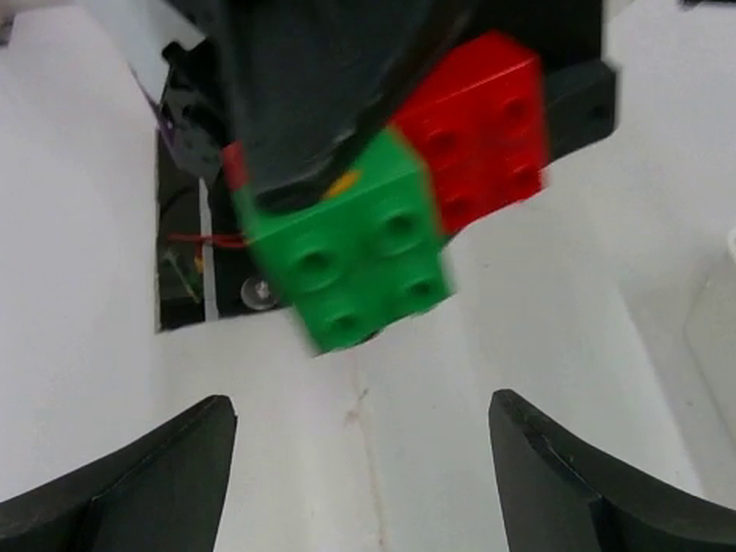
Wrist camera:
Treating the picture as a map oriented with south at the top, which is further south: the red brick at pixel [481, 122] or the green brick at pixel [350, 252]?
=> the red brick
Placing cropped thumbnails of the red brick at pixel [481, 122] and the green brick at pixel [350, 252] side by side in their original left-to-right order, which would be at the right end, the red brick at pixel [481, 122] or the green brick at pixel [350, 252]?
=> the red brick
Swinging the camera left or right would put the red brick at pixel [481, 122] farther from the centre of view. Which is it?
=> left
